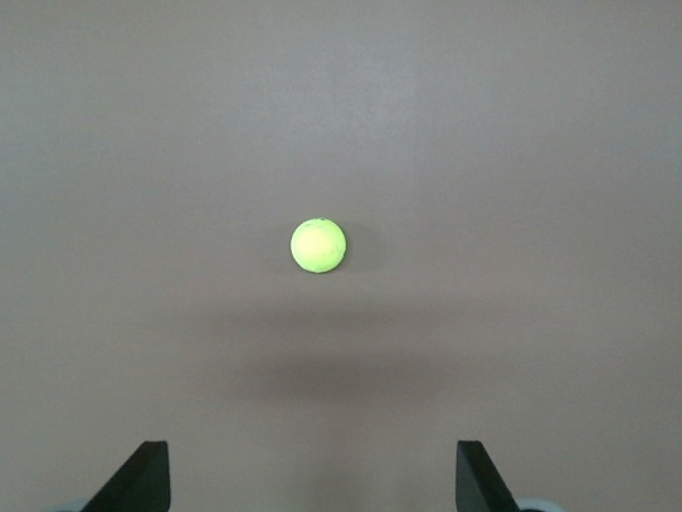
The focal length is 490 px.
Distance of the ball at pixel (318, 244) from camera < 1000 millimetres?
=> Yes.
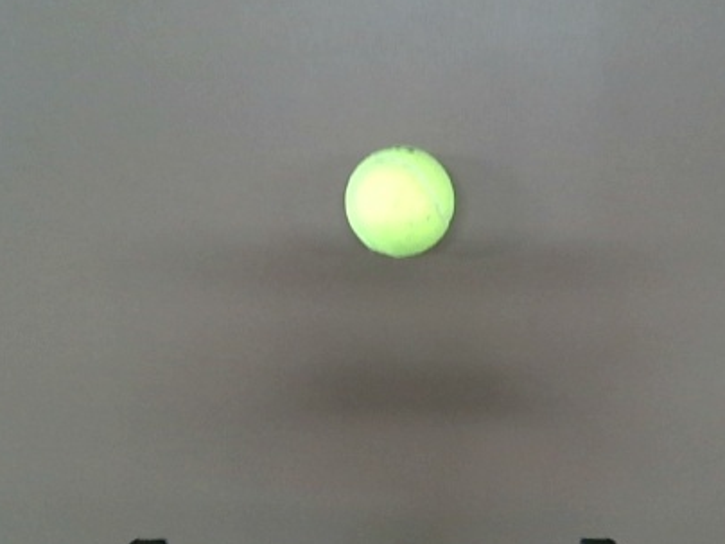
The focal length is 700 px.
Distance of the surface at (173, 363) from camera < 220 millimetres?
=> No.
